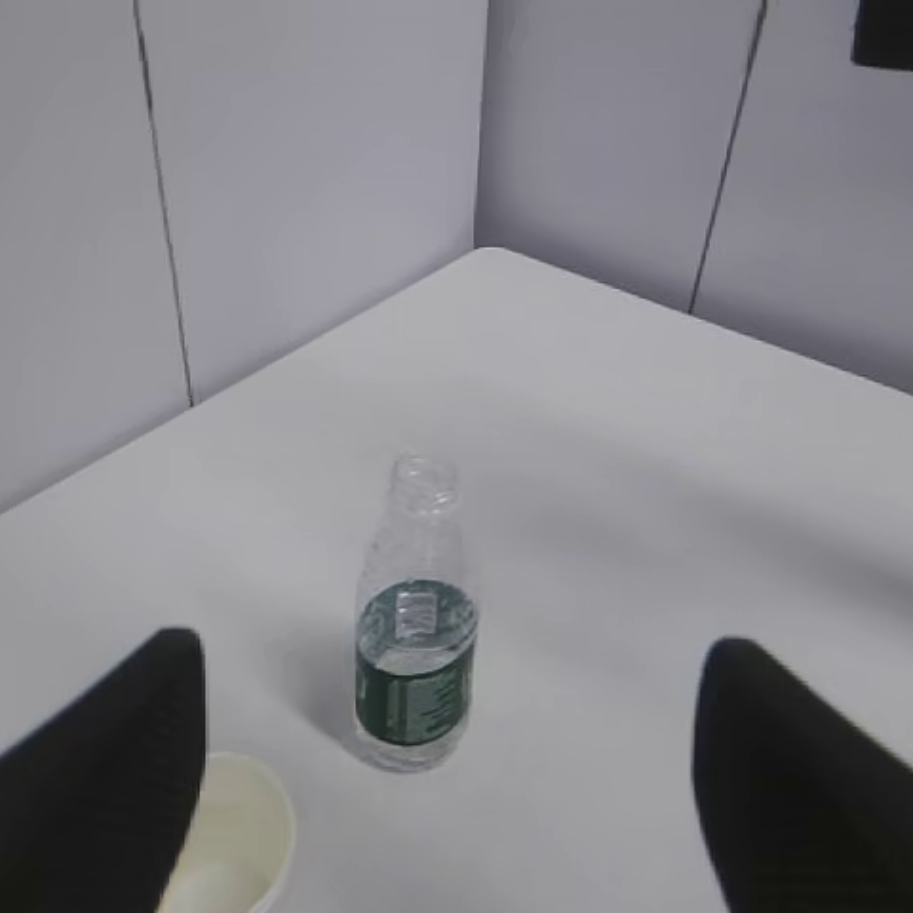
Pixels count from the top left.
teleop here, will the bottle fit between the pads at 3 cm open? No
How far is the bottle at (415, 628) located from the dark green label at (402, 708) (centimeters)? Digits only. 4.2
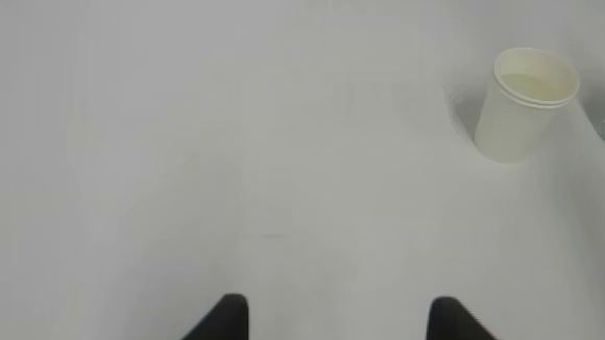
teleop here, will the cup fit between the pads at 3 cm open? No
